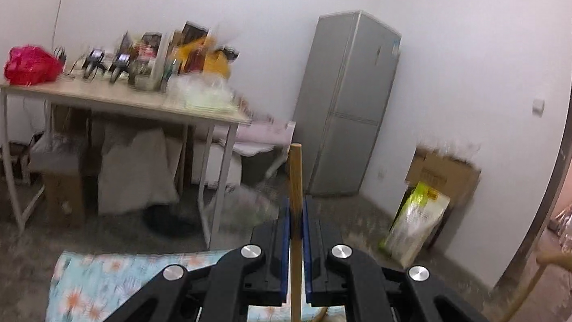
Width-wise, the grey fridge at <355, 52> comes in at 0.84 metres.
Checking the grey fridge at <355, 52> against the cardboard box at <456, 178>, the one with less depth is the cardboard box.
The distance from the camera to the floral cloth at <104, 273> comes out to 0.31 metres.
The actual distance between the grey fridge at <355, 52> and the floral cloth at <104, 273> is close to 2.07 metres.
